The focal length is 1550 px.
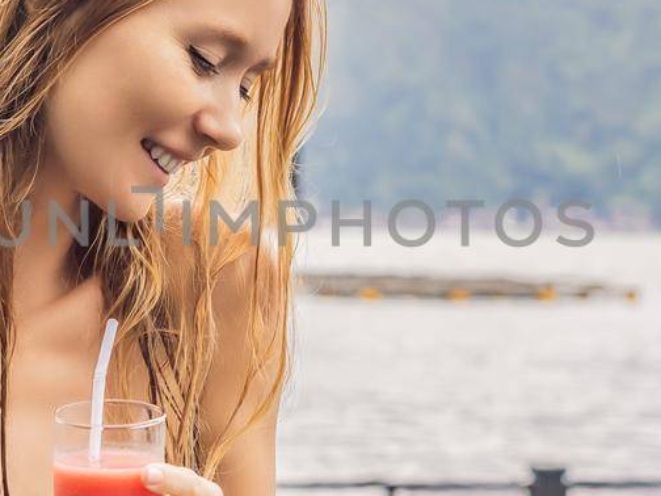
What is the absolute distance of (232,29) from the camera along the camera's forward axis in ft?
5.35

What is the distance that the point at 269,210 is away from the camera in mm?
2004

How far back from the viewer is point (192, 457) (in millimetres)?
1914

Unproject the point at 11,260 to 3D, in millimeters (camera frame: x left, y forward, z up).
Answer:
(368, 1776, -14)

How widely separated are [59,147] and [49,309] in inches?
10.4

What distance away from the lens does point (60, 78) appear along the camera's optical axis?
1.62 metres

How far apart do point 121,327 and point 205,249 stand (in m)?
0.18

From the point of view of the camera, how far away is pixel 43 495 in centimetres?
178

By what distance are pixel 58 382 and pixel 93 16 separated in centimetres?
46

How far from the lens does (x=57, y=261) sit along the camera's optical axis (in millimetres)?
1852

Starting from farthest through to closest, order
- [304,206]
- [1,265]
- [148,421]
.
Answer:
[304,206] > [1,265] > [148,421]

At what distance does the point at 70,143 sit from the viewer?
163 centimetres

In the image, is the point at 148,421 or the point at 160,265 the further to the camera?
the point at 160,265

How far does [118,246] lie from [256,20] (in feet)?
1.24

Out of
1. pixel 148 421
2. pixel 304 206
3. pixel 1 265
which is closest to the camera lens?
pixel 148 421

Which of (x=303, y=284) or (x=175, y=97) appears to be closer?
(x=175, y=97)

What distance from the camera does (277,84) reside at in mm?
1936

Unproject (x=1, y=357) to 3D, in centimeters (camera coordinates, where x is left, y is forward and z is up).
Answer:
(37, 176, -12)

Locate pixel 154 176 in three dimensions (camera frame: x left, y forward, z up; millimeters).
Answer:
(185, 1618, 75)

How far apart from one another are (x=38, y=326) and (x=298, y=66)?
1.48 ft

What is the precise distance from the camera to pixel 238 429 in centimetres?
189

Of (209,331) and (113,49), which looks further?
(209,331)

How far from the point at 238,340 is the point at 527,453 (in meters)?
31.8
